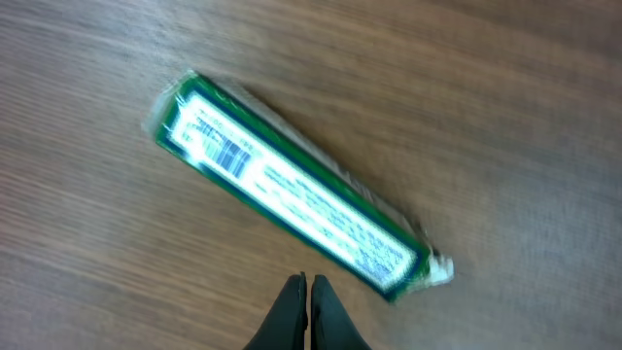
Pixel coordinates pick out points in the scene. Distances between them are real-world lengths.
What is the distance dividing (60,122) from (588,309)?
239 mm

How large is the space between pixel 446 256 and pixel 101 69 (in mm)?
164

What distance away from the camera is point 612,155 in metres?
0.12

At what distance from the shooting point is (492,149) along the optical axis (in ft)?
0.40

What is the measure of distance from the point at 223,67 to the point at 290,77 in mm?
27

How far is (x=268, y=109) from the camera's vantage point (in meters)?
0.13

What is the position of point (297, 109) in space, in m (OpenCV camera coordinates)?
(-0.004, -0.026, 0.126)

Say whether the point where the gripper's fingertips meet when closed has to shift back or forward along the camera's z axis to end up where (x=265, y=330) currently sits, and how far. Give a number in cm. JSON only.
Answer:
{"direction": "back", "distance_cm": 3.3}

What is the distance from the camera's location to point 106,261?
147 mm

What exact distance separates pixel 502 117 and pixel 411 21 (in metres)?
0.05

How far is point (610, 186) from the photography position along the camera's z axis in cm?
12.1

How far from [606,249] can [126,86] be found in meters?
0.21

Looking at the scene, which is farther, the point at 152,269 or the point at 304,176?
the point at 152,269

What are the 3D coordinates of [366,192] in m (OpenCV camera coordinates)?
(0.023, 0.007, 0.124)

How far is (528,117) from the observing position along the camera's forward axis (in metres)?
0.12

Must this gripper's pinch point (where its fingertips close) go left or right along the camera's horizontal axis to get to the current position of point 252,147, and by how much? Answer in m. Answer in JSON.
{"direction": "left", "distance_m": 0.018}

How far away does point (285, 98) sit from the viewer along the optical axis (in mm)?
126

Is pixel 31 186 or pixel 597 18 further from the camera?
pixel 31 186

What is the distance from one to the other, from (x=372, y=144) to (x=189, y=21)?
0.09 m

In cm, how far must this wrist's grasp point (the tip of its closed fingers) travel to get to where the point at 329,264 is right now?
4.4

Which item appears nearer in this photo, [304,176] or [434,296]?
[304,176]

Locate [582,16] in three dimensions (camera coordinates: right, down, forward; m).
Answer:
(0.097, -0.056, 0.111)

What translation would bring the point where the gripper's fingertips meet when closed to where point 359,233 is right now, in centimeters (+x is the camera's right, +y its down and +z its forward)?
(1.8, -1.4, 1.5)

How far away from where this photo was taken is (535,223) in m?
0.13

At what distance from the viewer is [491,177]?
12.5 centimetres
